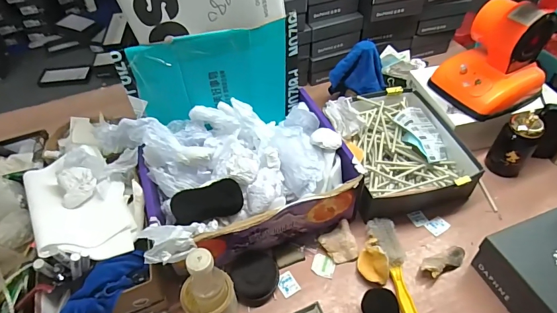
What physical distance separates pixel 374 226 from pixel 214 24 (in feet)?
1.67

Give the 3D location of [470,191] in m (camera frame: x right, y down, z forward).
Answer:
(0.424, 0.078, 0.824)

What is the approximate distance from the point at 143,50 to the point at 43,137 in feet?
1.30

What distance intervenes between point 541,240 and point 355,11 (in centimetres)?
72.1

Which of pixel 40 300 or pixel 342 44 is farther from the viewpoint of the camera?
pixel 342 44

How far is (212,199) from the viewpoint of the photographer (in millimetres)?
682

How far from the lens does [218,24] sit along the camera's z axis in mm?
698

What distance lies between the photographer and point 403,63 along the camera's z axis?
102.5 cm

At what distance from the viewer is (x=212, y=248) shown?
664mm

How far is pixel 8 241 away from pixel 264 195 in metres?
0.46

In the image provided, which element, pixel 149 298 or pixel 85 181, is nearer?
pixel 149 298

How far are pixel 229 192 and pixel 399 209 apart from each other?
366 mm

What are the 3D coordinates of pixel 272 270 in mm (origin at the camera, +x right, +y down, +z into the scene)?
(-10, 212, 696)

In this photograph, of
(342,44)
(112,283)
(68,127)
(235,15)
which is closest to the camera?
(112,283)

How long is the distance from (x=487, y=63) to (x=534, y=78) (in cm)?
11.4

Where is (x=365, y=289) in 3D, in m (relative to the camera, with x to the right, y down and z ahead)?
(0.165, 0.252, 0.707)

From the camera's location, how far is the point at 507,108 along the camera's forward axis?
841mm

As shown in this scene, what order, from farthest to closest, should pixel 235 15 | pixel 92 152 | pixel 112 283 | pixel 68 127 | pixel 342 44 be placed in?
pixel 342 44 > pixel 68 127 > pixel 92 152 > pixel 235 15 > pixel 112 283

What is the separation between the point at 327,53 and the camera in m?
1.08

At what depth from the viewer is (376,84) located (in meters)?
0.96

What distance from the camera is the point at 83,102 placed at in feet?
3.95

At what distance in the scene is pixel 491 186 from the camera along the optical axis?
847mm

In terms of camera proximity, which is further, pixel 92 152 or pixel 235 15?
pixel 92 152
